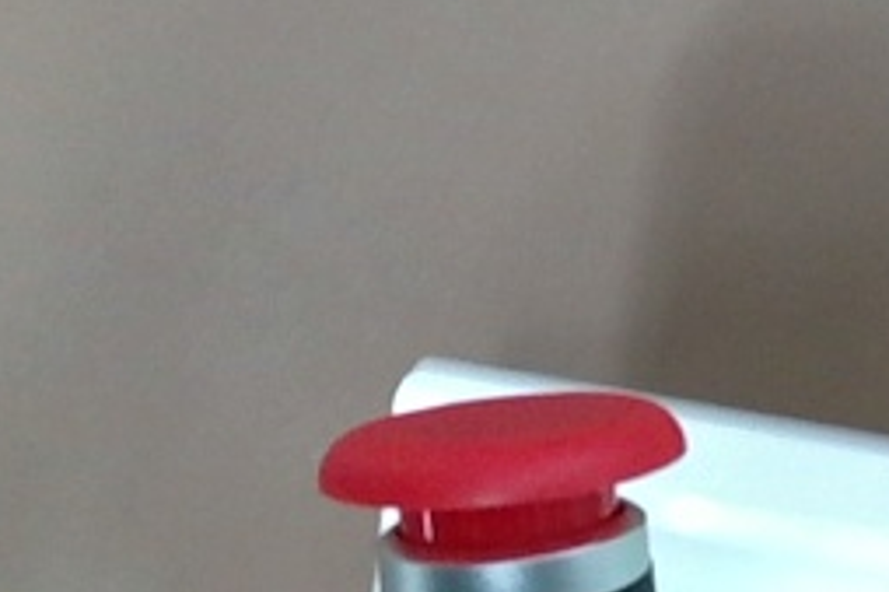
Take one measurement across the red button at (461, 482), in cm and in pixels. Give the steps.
Physical size ~ 3.8 cm
Opposite edges: (332, 496), (669, 461)
Size in the image = sqrt((669 - 332)**2 + (496 - 461)**2) = 339 px
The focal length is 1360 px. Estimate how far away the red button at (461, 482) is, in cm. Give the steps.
Distance = focal length * physical size / size in the image = 1360 * 3.8 / 339 = 15.2 cm
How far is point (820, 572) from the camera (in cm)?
29.5
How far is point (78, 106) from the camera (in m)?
0.480
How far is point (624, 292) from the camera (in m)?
0.491
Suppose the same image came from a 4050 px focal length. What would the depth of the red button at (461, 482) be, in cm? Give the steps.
Distance = focal length * physical size / size in the image = 4050 * 3.8 / 339 = 45.4 cm
